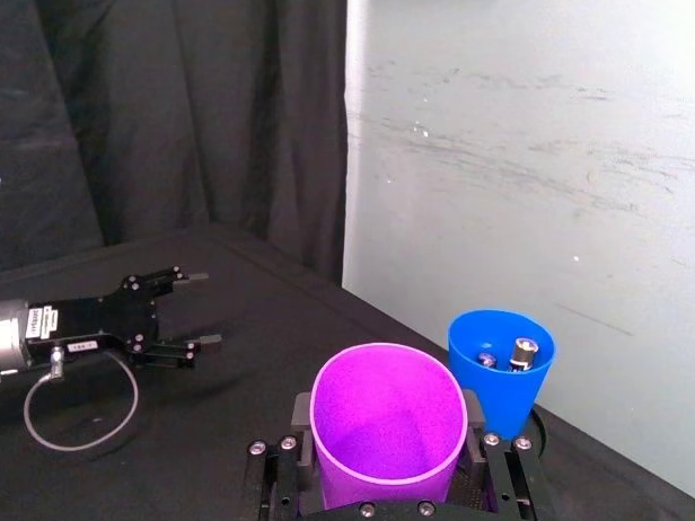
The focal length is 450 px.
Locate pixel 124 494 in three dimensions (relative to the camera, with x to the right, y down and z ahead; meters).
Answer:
(-0.185, 0.194, 0.365)

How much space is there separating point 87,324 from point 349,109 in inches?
28.94

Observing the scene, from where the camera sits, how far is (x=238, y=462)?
15.57 inches

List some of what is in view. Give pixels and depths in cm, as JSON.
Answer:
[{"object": "purple cup", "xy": [387, 426], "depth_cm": 17.3}, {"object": "blue cup", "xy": [502, 376], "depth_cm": 24.2}]

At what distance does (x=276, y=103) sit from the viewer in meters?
0.873

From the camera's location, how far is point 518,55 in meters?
0.663

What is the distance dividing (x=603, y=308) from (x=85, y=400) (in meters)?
0.703

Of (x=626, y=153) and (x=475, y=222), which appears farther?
(x=475, y=222)

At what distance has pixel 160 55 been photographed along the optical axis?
72.6cm

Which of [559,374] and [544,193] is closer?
[544,193]

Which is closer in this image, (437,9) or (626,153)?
(626,153)

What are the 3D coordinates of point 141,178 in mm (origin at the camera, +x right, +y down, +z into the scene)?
(-365, -145, 789)

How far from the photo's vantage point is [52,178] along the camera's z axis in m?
0.696

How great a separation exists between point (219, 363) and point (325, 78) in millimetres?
608

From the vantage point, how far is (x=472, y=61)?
72.0cm

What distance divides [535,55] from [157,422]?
683 mm

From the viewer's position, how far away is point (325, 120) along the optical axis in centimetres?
90.9

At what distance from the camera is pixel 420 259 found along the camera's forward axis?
3.079ft
